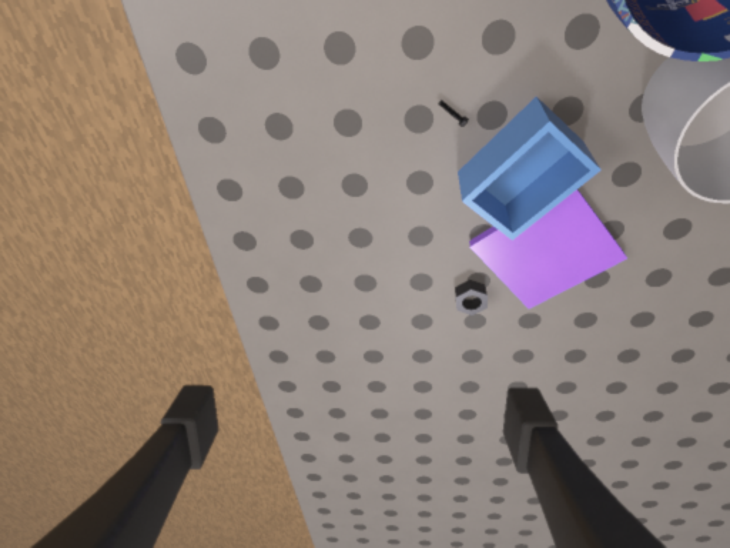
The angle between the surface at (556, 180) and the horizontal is 90°.
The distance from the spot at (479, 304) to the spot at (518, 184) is 11.2 cm.
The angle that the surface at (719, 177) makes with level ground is 88°.
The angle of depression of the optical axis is 50°.
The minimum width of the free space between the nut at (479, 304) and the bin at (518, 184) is 7.1 cm.
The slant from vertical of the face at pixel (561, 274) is 90°.
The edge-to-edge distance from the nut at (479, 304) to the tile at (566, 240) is 1.6 cm.
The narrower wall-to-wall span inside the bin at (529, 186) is 3.9 cm.
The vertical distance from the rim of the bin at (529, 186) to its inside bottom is 3.5 cm.
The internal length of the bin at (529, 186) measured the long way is 6.1 cm.
